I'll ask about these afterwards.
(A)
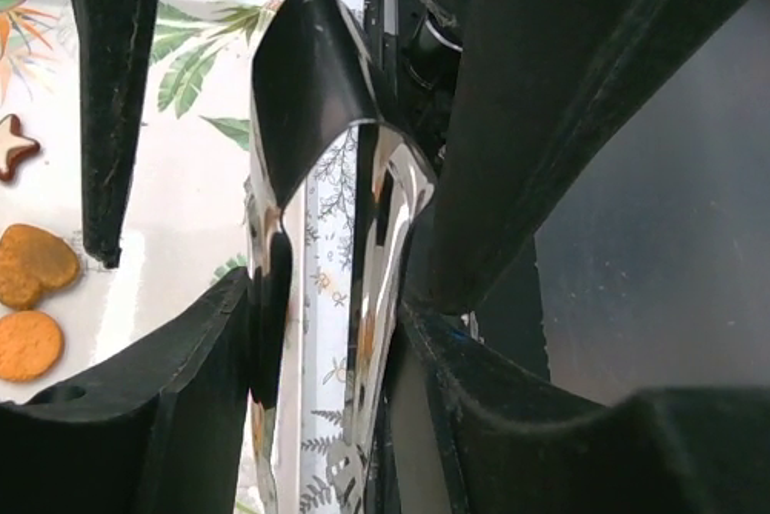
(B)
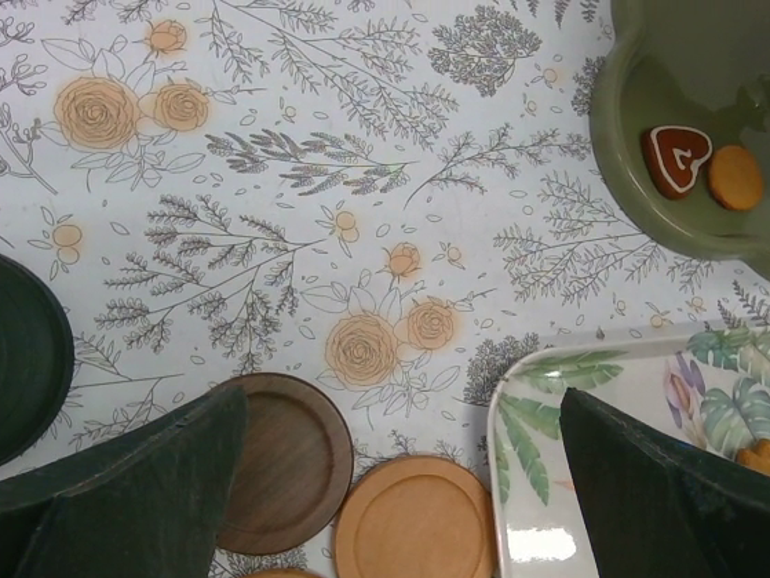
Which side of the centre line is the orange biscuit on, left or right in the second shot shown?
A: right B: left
A
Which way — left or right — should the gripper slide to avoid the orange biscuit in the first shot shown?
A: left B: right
B
